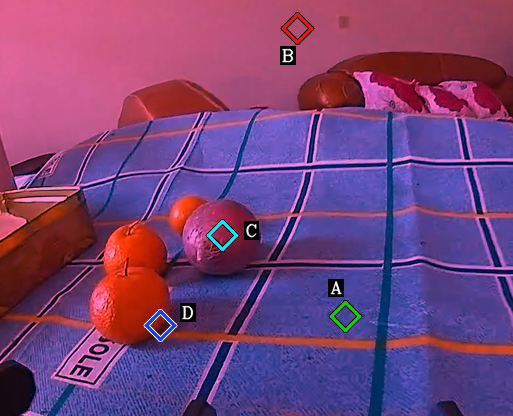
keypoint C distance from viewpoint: 9.9 inches
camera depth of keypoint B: 105.5 inches
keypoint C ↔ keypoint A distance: 3.5 inches
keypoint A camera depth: 8.3 inches
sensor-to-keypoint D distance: 8.6 inches
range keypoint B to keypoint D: 110.7 inches
